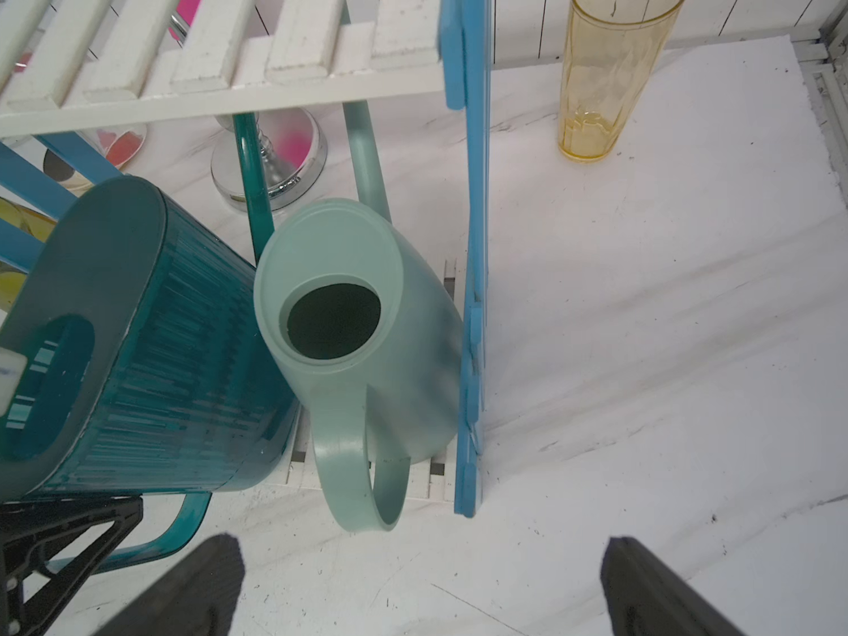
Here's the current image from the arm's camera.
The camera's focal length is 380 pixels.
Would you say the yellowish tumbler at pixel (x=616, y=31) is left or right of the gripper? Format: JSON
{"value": "right"}
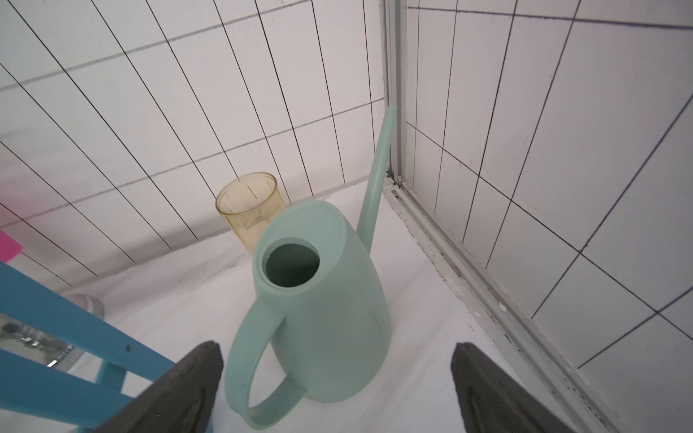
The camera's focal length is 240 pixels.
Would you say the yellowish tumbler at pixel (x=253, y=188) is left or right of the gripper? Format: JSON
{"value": "left"}
